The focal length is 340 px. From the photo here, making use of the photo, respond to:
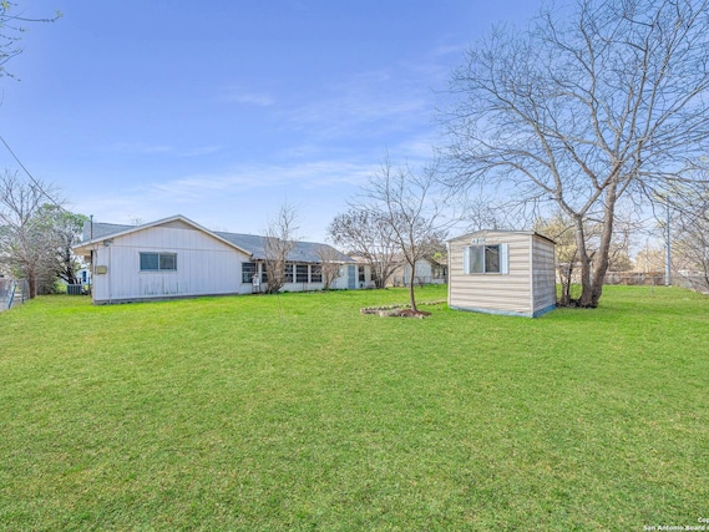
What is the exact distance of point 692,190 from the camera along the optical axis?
216 inches

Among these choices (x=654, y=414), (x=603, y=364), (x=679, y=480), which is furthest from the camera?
(x=603, y=364)

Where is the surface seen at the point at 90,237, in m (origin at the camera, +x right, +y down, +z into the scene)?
(-12.11, -1.32, 15.24)

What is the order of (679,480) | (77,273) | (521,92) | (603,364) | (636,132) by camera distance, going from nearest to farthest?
(679,480) < (603,364) < (636,132) < (521,92) < (77,273)

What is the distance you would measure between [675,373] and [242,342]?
626 cm

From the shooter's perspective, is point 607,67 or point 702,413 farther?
point 607,67

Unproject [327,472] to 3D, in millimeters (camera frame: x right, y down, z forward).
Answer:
(-180, 1342, 2178)

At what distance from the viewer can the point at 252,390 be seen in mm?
3641

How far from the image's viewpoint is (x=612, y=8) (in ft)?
23.5

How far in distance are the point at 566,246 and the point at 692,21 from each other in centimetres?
1510

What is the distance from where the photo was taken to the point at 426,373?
13.9 ft

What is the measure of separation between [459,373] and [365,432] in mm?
1955

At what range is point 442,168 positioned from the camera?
1052 cm

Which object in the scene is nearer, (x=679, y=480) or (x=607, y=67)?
(x=679, y=480)

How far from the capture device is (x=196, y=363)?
15.3 ft

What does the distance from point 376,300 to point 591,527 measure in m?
12.1

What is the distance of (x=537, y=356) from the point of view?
4.99m

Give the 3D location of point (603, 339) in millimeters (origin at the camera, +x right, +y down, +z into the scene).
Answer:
(4583, 1351, 6232)

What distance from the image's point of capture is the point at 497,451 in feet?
7.97

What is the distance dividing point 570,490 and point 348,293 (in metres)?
16.6

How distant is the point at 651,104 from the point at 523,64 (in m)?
3.45

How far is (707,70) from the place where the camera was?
544 cm

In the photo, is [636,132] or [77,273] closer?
[636,132]
